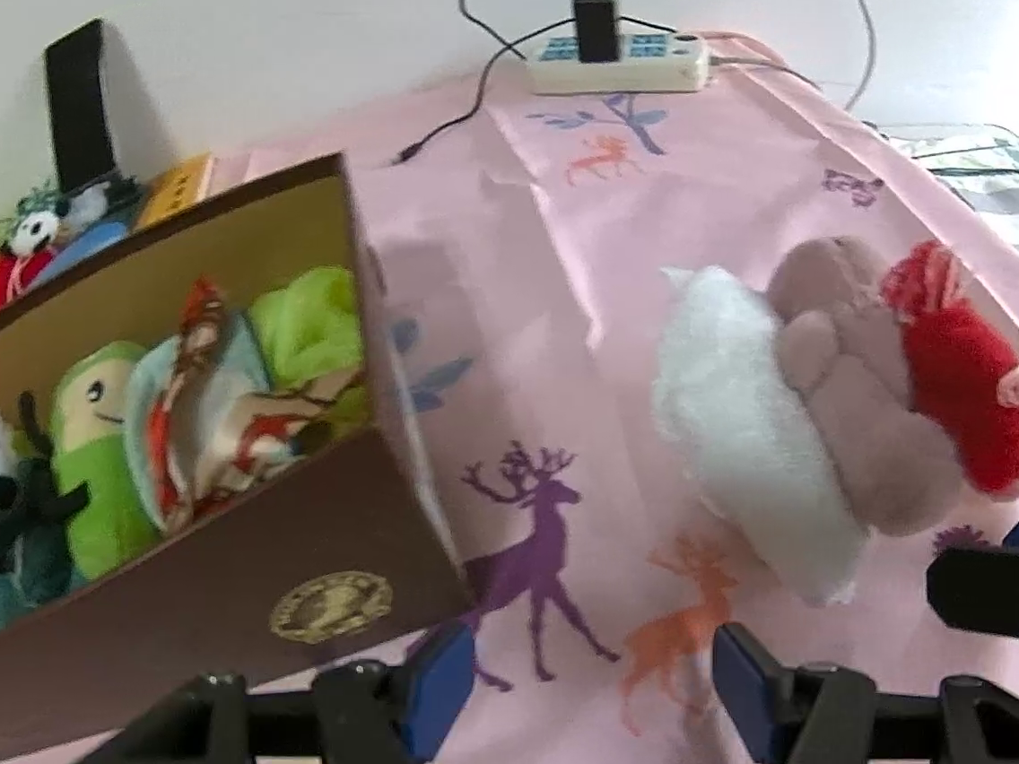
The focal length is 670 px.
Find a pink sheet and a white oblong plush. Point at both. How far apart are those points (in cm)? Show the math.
Pink sheet: pixel (525, 238), depth ≈ 40.6 cm
White oblong plush: pixel (744, 433), depth ≈ 24.0 cm
Offset across the image ≈ 16.9 cm
Depth offset = 40.6 - 24.0 = 16.6 cm
Straight-line distance = √(offset across the image² + depth offset²) = √(16.9² + 16.6²) = 23.7 cm
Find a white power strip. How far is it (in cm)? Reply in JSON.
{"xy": [655, 61], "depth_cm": 52.5}
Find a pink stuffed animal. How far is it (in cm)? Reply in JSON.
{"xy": [839, 344], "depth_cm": 25.0}
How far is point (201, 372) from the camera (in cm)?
25.3
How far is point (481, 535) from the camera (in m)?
0.282
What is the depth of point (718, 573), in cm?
26.6
